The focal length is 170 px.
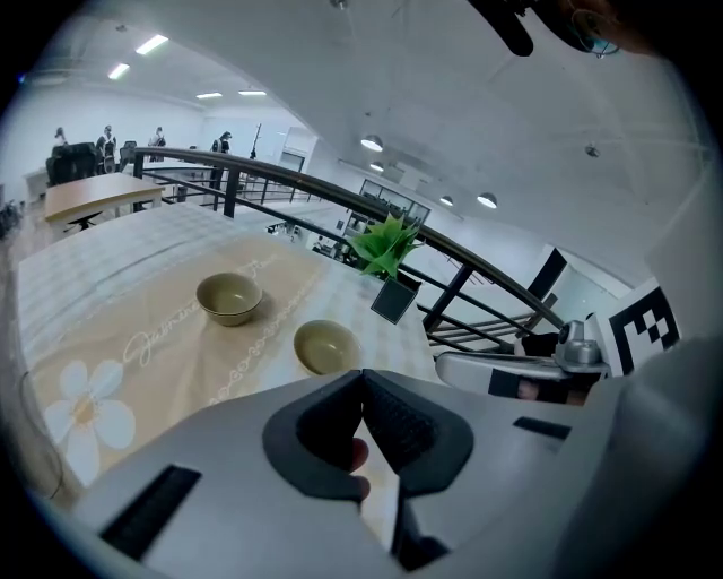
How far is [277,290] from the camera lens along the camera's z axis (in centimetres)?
39.9

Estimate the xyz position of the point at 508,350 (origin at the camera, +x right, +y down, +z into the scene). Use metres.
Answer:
(0.886, 0.369, 0.802)

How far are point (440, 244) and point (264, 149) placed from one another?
5.518 m

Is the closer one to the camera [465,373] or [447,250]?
[465,373]

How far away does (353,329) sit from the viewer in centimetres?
39.8

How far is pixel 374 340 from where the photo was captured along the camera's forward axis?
395 millimetres

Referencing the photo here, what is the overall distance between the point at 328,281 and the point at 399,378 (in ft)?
1.504

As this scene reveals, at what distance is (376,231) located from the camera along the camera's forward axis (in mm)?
391

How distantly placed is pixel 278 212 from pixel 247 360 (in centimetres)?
83.3

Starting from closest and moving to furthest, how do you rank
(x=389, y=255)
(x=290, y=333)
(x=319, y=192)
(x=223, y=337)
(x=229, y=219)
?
(x=223, y=337)
(x=290, y=333)
(x=389, y=255)
(x=229, y=219)
(x=319, y=192)

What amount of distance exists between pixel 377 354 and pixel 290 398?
31.6 cm

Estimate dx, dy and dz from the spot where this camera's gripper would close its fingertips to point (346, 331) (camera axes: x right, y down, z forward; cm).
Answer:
(-3.4, 2.9, 20.8)

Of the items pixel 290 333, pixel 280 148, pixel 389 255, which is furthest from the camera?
pixel 280 148

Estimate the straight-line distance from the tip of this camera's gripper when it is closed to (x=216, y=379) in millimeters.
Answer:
240

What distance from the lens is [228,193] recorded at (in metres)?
0.770

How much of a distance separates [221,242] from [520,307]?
4271 millimetres

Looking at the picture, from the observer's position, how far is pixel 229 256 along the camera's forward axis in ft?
1.370

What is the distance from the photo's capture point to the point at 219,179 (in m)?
2.096

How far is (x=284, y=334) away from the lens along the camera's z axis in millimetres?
307

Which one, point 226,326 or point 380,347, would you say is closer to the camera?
point 226,326

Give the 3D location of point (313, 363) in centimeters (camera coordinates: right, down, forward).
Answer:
(-8.0, 12.9, 27.5)

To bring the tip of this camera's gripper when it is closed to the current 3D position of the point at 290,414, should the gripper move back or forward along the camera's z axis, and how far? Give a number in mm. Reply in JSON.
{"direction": "back", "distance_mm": 52}

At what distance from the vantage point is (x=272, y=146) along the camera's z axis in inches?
143.61

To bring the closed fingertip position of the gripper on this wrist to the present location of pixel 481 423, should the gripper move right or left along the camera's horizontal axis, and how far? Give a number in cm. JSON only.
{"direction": "right", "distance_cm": 3.3}

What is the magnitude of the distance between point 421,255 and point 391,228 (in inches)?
240.62

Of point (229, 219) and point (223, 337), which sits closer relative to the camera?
point (223, 337)

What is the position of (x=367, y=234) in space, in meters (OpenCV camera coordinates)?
(0.018, -0.128, 0.400)
